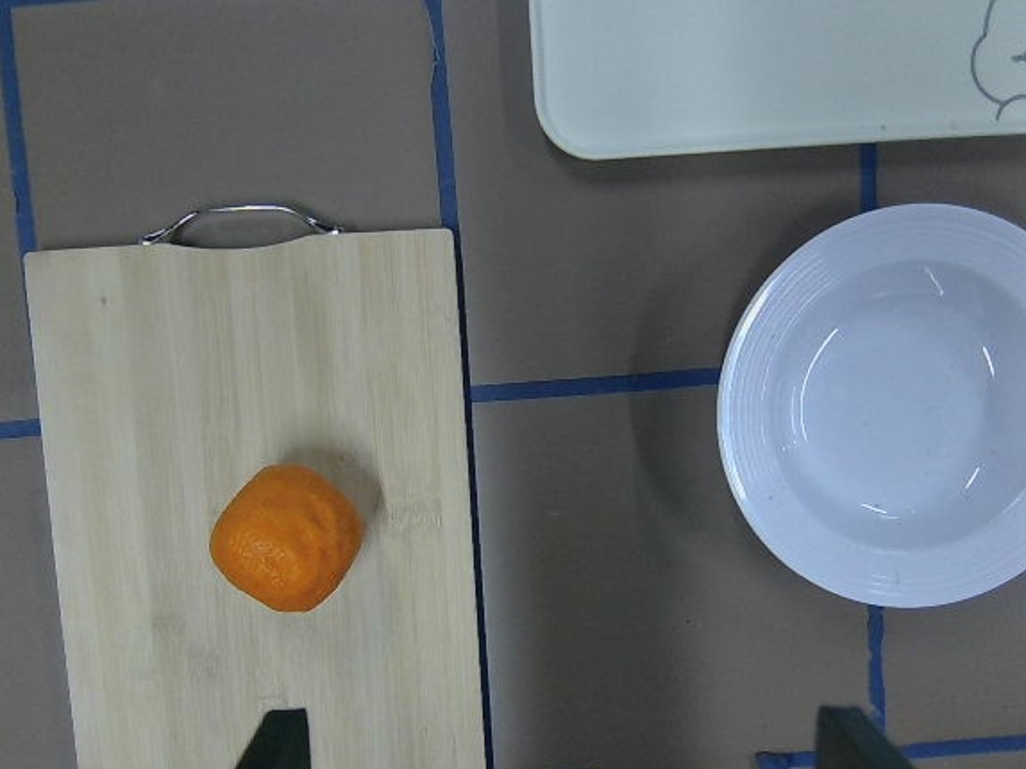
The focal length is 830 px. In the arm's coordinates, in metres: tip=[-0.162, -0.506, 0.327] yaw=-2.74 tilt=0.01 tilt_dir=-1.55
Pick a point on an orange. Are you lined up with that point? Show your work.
Orange: at (286, 535)
Going straight down, the gripper lands at: (510, 477)
Error right in the picture ≈ -0.117 m
Error up in the picture ≈ -0.020 m
Picture right, in the arm's axes = (cos(yaw), sin(yaw)) = (cos(-2.74), sin(-2.74)) = (-0.920, -0.391)
Picture up, in the arm's axes = (-sin(yaw), cos(yaw)) = (0.391, -0.920)
Move = error right × picture right + error up × picture up = -0.117 × (-0.920, -0.391) + (-0.020) × (0.391, -0.920) = (0.100, 0.064) m
Goal = tip + move = (-0.162, -0.506) + (0.100, 0.064) = (-0.062, -0.442) m
Distance to move = √(0.100² + 0.064²) = 0.119 m
Lined up (within 0.02 m)? 0.119 ≥ 0.02, so no
